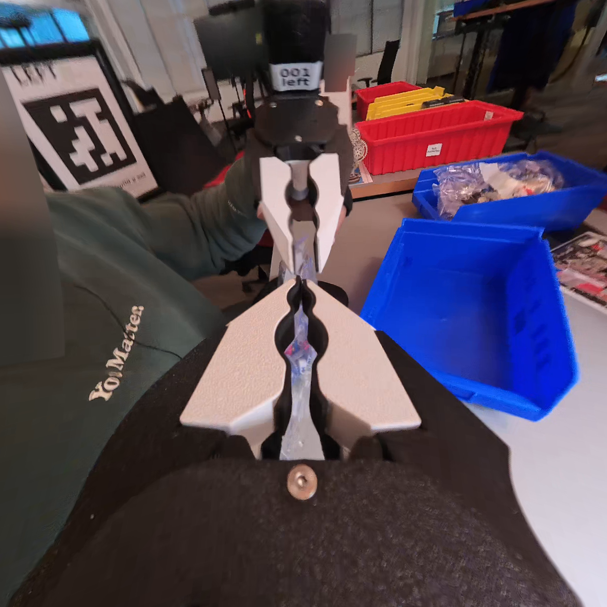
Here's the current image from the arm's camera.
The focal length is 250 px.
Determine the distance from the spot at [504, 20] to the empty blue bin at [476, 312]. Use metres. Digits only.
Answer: 3.481
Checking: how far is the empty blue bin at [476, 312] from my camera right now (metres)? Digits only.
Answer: 0.427
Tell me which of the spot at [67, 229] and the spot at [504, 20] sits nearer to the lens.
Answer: spot at [67, 229]
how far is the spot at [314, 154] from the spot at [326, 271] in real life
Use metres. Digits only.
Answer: 0.357
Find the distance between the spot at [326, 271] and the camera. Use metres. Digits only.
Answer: 0.571
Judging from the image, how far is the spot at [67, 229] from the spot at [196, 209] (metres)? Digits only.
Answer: 0.174
